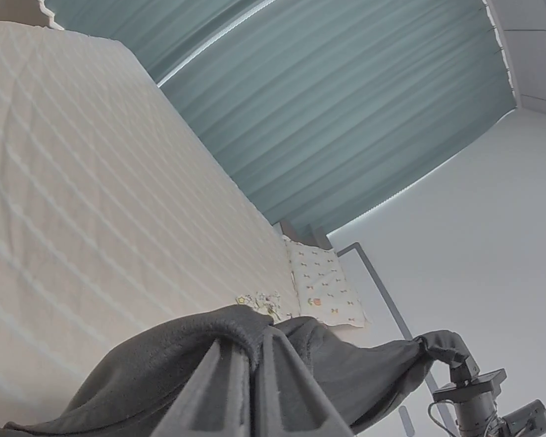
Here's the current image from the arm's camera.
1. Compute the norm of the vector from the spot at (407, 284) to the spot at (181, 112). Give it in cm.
Roughly 188 cm in a straight line.
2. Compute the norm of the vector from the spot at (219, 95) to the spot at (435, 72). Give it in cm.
Roughly 166 cm in a straight line.
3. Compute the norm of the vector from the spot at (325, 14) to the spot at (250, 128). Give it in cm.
Roughly 95 cm in a straight line.
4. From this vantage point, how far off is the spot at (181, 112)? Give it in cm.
Somewhere near 165 cm.
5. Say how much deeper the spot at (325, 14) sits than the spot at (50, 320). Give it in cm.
110 cm behind.
